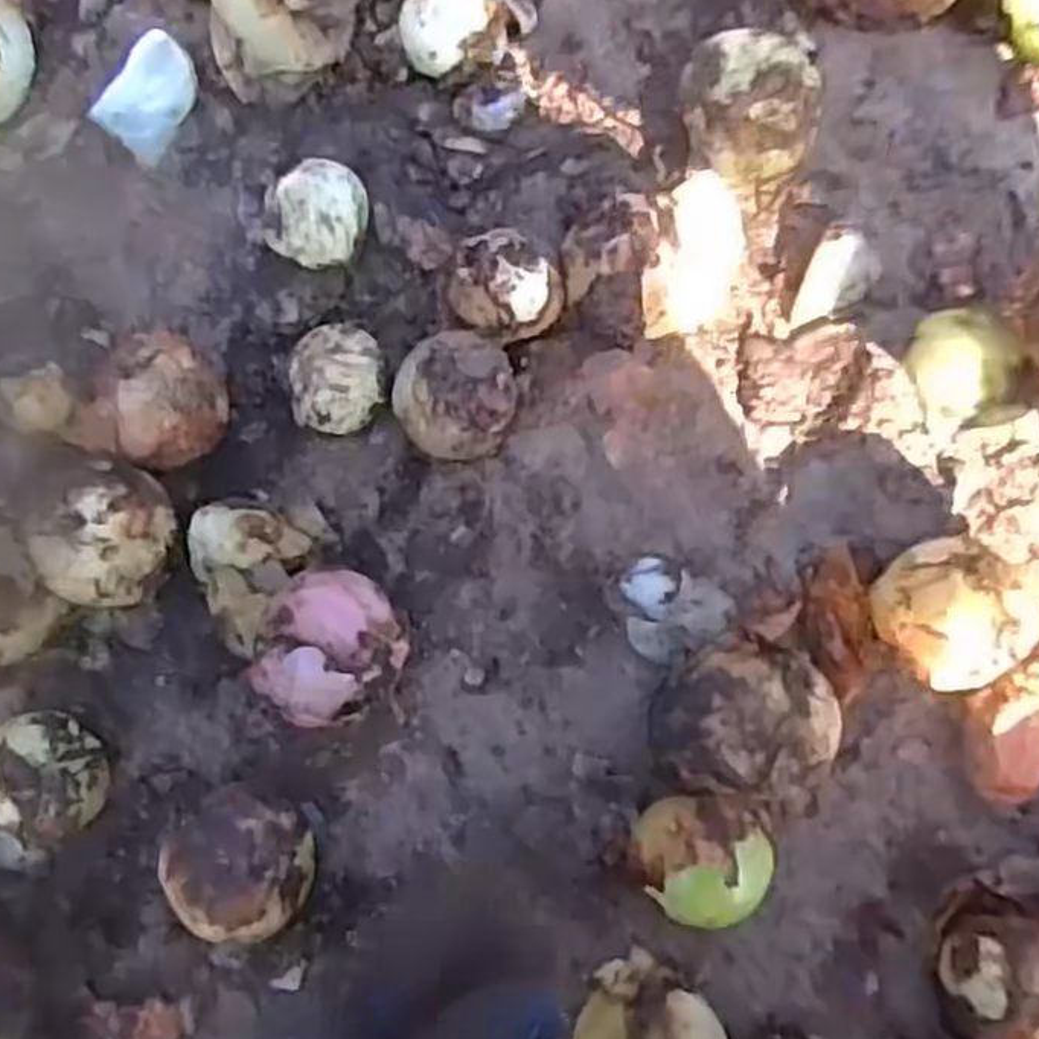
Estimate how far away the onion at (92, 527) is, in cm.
45.4
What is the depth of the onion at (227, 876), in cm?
45.4
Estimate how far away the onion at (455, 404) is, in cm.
45.4
